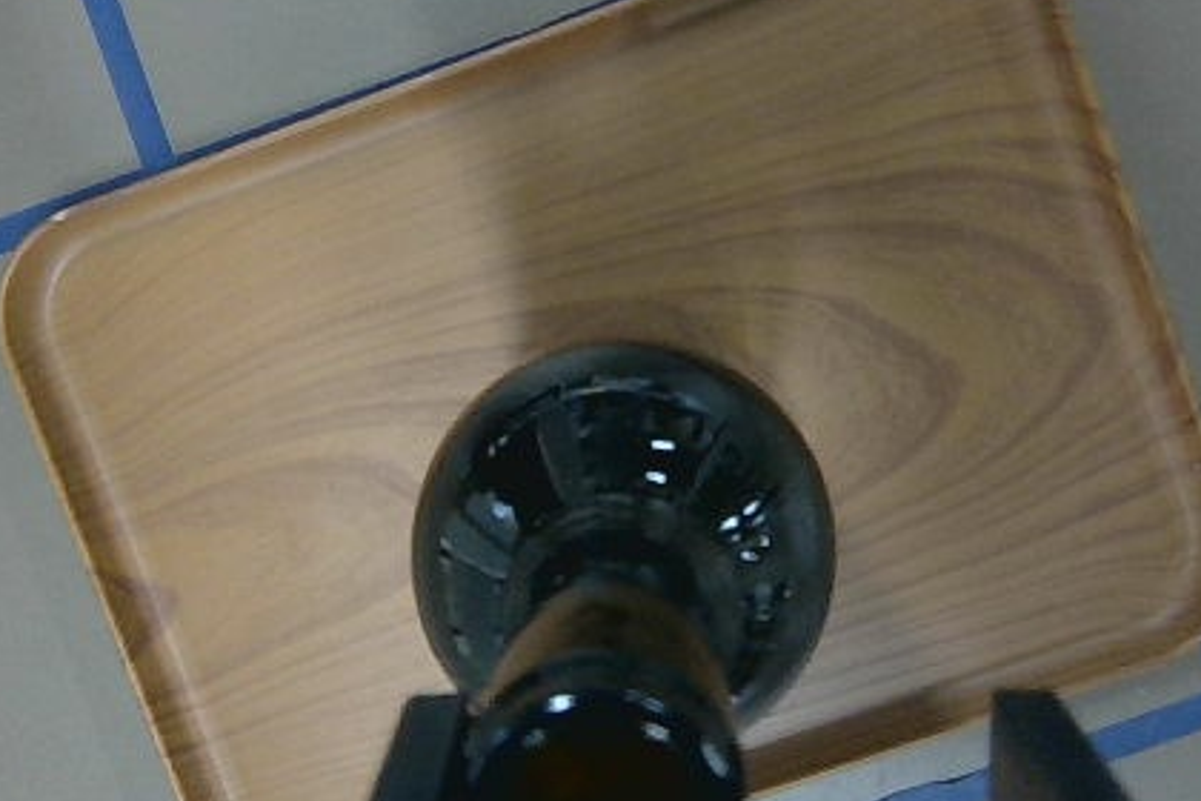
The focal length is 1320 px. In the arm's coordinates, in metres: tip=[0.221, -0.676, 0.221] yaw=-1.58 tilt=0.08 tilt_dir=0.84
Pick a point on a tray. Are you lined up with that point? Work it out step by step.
Tray: pixel (819, 164)
Where the gripper would land: (727, 757)
Gap right in the picture ~ 0.030 m
Gap up in the picture ~ 0.078 m
Picture right, in the arm's axes = (cos(yaw), sin(yaw)) = (cos(-1.58), sin(-1.58)) = (-0.009, -1.000)
Picture up, in the arm's axes = (-sin(yaw), cos(yaw)) = (1.000, -0.009)
Move = gap right * picture right + gap up * picture up = 0.030 * (-0.009, -1.000) + 0.078 * (1.000, -0.009) = (0.078, -0.031) m
New position = tip + move = (0.221, -0.676) + (0.078, -0.031) = (0.299, -0.707) m
Distance to move = sqrt(0.078**2 + (-0.031)**2) = 0.084 m
Lined up (within 0.02 m)? 0.084 >= 0.02, so no
